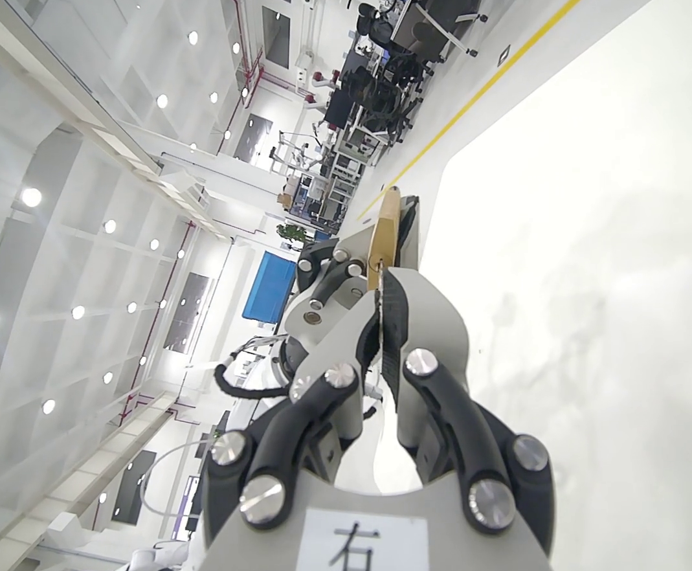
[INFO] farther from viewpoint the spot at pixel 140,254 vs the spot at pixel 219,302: spot at pixel 219,302
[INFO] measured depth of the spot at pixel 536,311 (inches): 10.9
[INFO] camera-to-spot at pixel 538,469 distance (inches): 2.5
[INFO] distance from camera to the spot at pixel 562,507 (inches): 7.9
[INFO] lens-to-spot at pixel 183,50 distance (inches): 182.9
